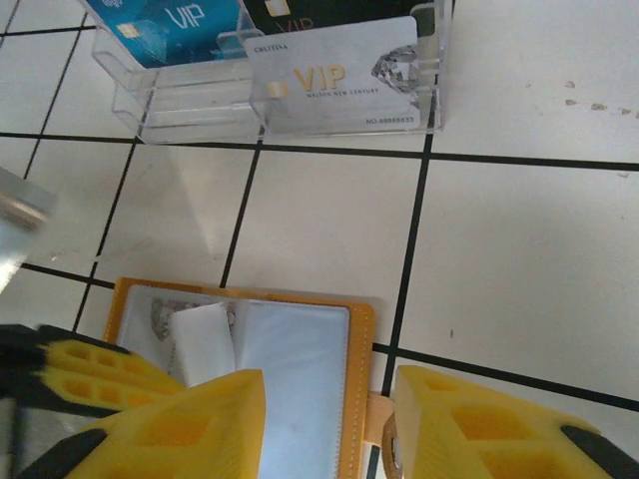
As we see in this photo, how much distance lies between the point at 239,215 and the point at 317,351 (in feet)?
0.304

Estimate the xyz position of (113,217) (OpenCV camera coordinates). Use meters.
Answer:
(-0.138, -0.018, 0.263)

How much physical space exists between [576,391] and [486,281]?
0.181 ft

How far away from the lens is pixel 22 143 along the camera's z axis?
12.37 inches

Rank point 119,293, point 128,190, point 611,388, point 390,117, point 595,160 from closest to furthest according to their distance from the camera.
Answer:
point 611,388, point 595,160, point 390,117, point 119,293, point 128,190

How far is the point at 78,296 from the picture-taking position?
0.837ft

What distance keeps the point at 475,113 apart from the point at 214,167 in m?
0.154

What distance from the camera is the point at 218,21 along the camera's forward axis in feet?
0.682

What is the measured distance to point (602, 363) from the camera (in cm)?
15.8

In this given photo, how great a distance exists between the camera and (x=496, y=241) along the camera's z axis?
0.597 ft

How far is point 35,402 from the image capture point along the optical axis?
12.3 centimetres

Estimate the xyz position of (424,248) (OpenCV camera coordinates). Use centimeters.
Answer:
(5.1, 0.3, 19.2)

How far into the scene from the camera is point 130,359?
17.6 centimetres

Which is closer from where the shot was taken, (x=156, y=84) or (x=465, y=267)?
(x=465, y=267)

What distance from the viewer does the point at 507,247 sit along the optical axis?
0.590 ft

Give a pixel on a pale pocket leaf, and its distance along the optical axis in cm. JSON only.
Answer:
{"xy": [202, 342], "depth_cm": 20.4}

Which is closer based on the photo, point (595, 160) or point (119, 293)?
point (595, 160)

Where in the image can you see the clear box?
(201,105)

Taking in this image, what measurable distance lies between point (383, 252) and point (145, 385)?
0.123 m
